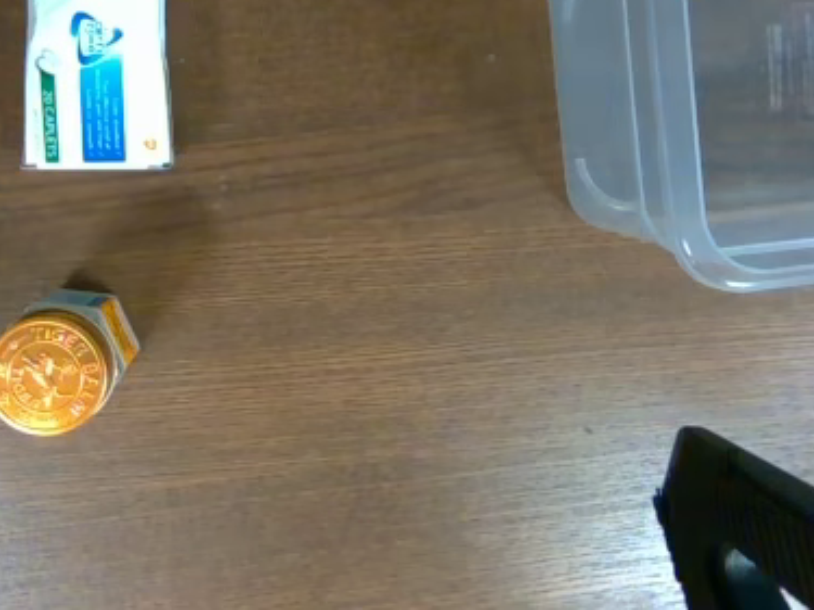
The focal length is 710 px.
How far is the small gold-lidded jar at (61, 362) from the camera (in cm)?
22.5
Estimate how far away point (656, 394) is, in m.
0.30
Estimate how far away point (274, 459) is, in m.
0.28
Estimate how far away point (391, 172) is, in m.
0.28
